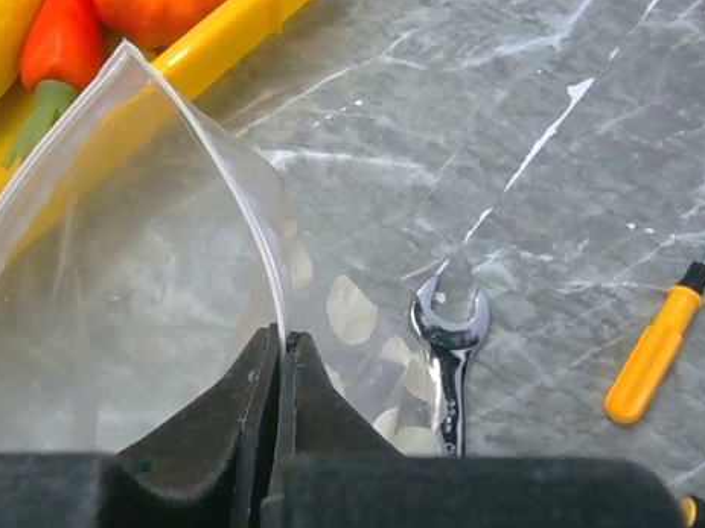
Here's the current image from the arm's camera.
Operator: From where this photo was taken, how far away is pixel x=436, y=241?
Robot: around 0.376 meters
Operator: From where this photo was taken, how far away is pixel x=646, y=227?
Robot: around 0.389 meters
Operator: Can you tell how far pixel x=436, y=229 is from the camera?
Robot: around 0.378 meters
Operator: I want to know how far pixel x=649, y=32 is from the camera.
Robot: around 0.434 meters
Operator: How far do you reckon pixel x=516, y=414 is from pixel x=649, y=32?
Robot: around 0.264 meters
Operator: How long would a straight line from pixel x=436, y=241 to pixel x=646, y=227 be?
Robot: around 0.122 meters
Operator: What's the spatial distance between pixel x=436, y=229 and pixel x=568, y=417?
Robot: around 0.122 meters
Operator: What is the distance between the camera and pixel x=568, y=417?
Robot: around 0.350 meters
